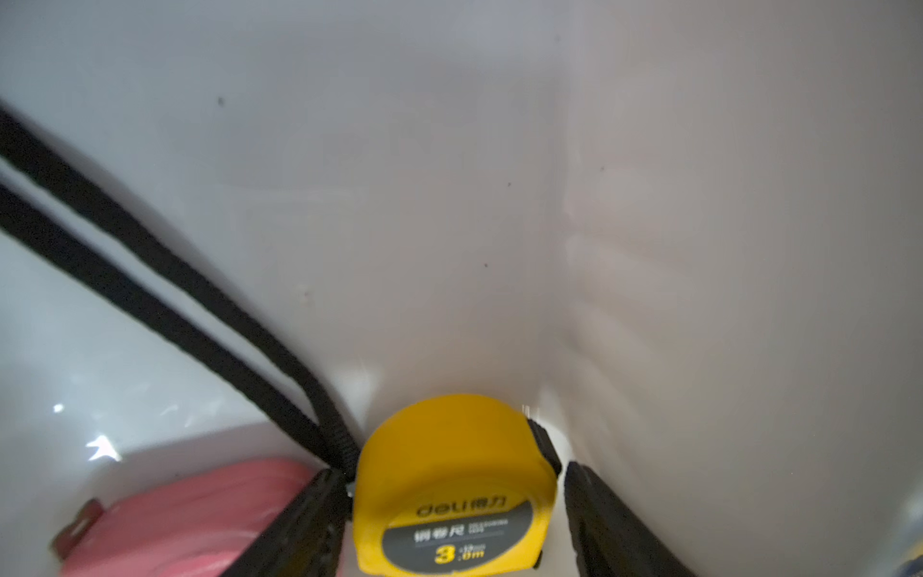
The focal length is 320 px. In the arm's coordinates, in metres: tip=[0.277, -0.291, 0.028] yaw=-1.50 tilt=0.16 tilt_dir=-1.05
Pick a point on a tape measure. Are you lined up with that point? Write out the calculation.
Tape measure: at (459, 465)
Spot straight below the gripper: (456, 484)
Gap right in the image: about -0.001 m
Gap up in the image: about 0.020 m
Image right, in the arm's axes = (cos(yaw), sin(yaw)) = (cos(-1.50), sin(-1.50)) = (0.071, -0.997)
Image up, in the arm's axes = (-sin(yaw), cos(yaw)) = (0.997, 0.071)
Move = gap right * image right + gap up * image up = -0.001 * (0.071, -0.997) + 0.020 * (0.997, 0.071) = (0.020, 0.002) m
Target = tip + move = (0.277, -0.291) + (0.020, 0.002) = (0.297, -0.289) m
Length of the move = sqrt(0.020^2 + 0.002^2) = 0.02010 m
Lined up (within 0.02 m)? 0.02010 >= 0.02, so no
